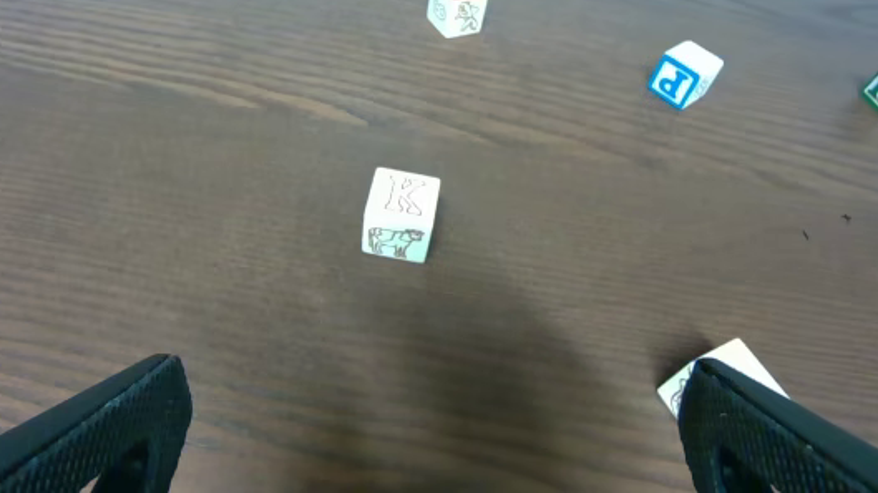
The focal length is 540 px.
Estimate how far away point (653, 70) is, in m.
0.387
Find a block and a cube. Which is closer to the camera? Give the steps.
Block: pixel (402, 196), depth ≈ 24.0 cm
Cube: pixel (457, 2), depth ≈ 35.7 cm
Depths: 24.0 < 35.7
Closer: block
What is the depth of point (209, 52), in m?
0.332
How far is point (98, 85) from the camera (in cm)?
30.0
